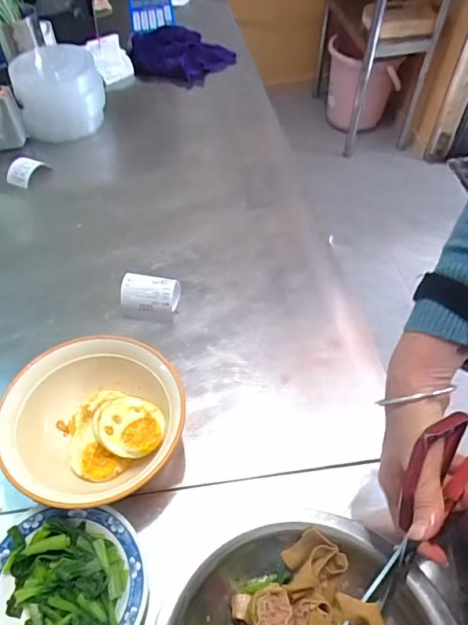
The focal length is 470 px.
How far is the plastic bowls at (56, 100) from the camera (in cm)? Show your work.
Endpoints: (56, 44), (56, 143)
Actual size ~ 21.0 cm
Size in the image = 143 - 44 = 99 px
Depth = focal length * actual size / size in the image = 470 * 21.0 / 99 = 99.7 cm
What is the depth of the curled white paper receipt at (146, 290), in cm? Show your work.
Endpoints: (120, 289), (180, 298)
Actual size ~ 9.0 cm
Size in the image = sqrt((180 - 120)**2 + (298 - 289)**2) = 61 px
Depth = focal length * actual size / size in the image = 470 * 9.0 / 61 = 69.3 cm
